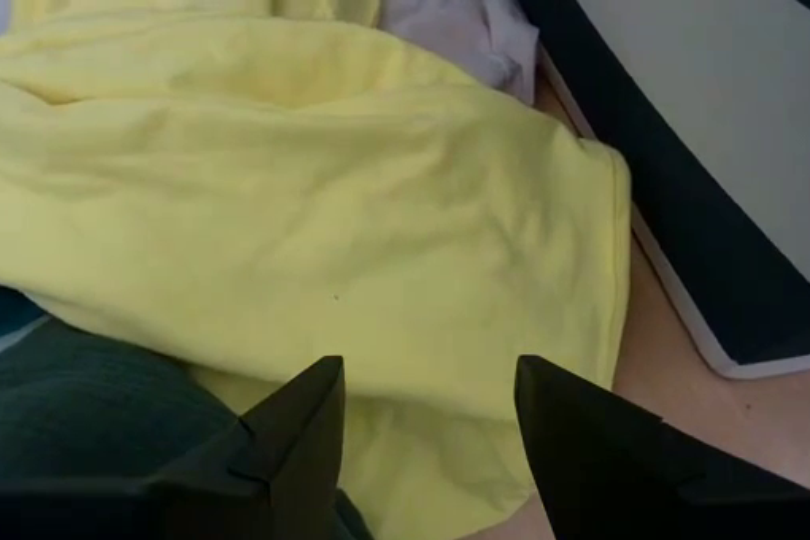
The sideways and vertical offset from the gripper's axis to the white garment at (477, 32) is 4.7 centimetres right and 9.2 centimetres up.
